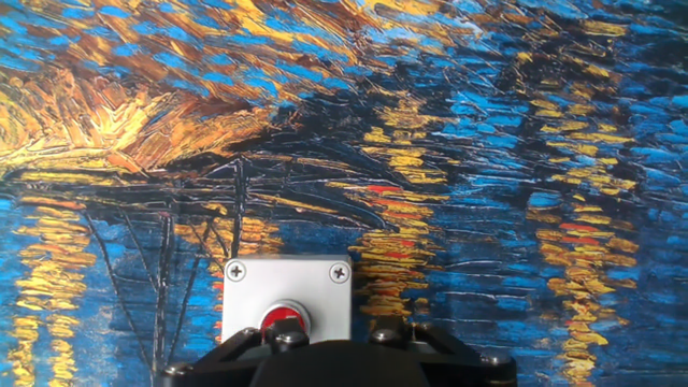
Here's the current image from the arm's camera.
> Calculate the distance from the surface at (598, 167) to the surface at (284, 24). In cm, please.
approx. 24.1 cm
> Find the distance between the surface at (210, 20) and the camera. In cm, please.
approx. 34.8 cm
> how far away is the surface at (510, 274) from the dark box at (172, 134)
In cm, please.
not found
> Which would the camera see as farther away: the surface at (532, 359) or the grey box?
the surface at (532, 359)
